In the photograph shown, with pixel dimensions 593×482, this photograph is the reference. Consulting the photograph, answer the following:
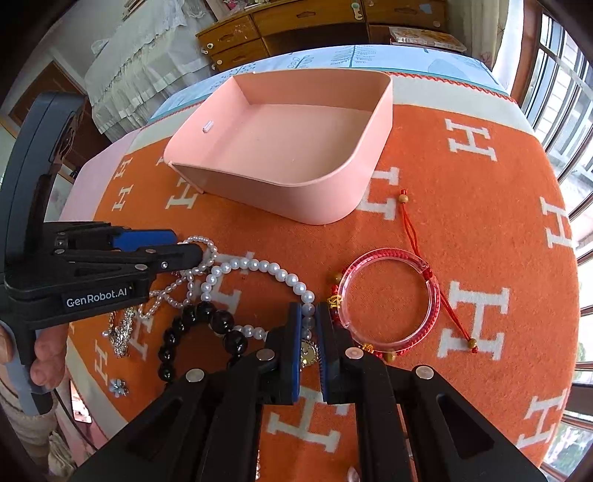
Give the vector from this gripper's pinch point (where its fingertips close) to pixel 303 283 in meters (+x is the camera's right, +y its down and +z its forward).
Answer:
(-0.003, -0.019, 0.008)

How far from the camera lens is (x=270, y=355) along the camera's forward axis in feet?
0.257

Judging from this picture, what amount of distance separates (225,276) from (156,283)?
8.2 cm

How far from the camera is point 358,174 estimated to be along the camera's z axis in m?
0.120

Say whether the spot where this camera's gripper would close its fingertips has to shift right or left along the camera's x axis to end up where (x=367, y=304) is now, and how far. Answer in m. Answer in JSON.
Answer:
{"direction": "right", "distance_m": 0.033}

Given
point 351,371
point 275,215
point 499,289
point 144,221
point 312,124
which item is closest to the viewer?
point 351,371

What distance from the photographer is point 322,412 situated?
0.354 feet

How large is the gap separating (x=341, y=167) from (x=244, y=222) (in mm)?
91

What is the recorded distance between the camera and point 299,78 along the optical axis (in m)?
0.164

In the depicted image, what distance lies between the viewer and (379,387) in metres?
0.060

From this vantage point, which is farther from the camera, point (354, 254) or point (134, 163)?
point (134, 163)

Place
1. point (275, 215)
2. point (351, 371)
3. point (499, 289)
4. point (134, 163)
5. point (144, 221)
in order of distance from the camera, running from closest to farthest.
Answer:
point (351, 371) → point (499, 289) → point (275, 215) → point (144, 221) → point (134, 163)

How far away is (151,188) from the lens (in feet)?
0.760

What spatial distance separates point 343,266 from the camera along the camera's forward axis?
0.135 m

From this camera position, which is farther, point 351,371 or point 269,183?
point 269,183

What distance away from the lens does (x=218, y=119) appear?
201 mm

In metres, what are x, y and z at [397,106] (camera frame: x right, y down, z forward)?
(0.086, -0.140, 0.169)

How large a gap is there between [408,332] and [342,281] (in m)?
0.049

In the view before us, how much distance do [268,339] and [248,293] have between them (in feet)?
0.193

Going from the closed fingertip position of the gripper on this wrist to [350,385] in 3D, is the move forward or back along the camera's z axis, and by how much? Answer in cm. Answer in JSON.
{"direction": "back", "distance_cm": 5.9}

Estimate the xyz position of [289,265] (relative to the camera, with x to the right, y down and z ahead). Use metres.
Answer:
(-0.011, 0.007, 0.144)

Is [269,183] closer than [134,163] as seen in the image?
Yes

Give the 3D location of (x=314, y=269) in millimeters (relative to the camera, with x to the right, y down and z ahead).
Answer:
(5, 10, 139)

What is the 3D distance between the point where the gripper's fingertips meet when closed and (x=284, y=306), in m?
0.017

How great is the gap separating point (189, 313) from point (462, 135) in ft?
0.853

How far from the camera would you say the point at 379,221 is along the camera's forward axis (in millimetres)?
138

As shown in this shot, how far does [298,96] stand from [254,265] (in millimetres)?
172
